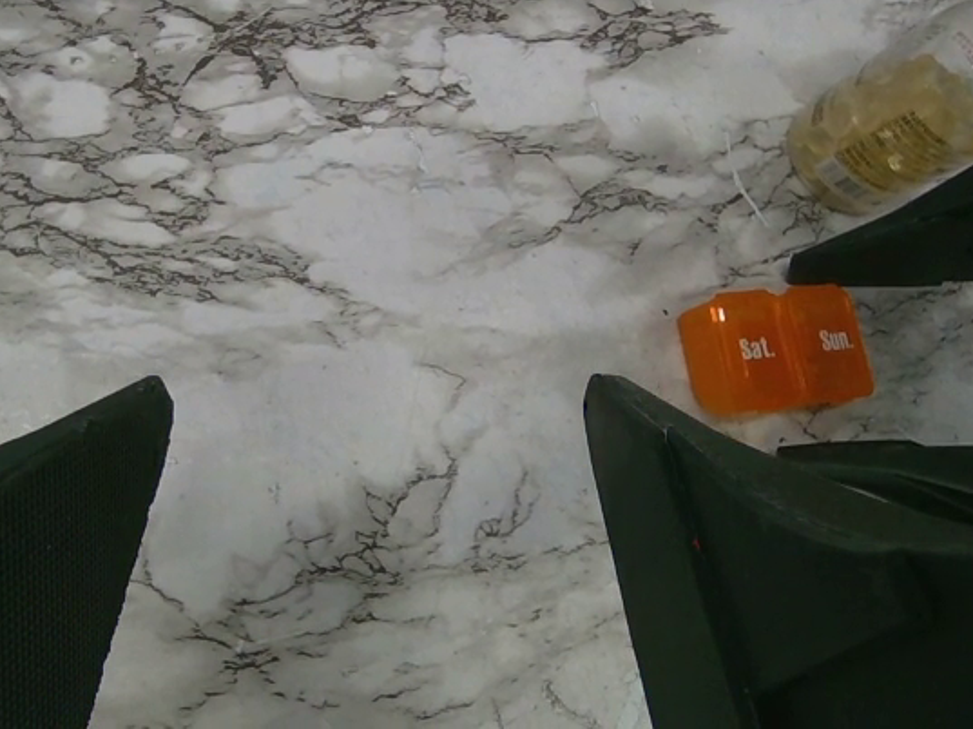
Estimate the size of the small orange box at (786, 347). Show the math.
Physical span ≈ 6.0 cm
Edges: (685, 359), (861, 339)
Span in the image = √((861 - 685)² + (359 - 339)²) = 177 px
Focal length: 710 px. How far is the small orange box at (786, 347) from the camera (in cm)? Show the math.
Distance = focal length · physical span / span in the image = 710 · 6.0 / 177 = 24.1 cm
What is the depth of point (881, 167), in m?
0.251
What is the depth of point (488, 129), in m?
0.258
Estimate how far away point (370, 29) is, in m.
0.259
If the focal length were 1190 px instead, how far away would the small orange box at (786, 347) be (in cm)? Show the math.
Distance = focal length · physical span / span in the image = 1190 · 6.0 / 177 = 40.3 cm
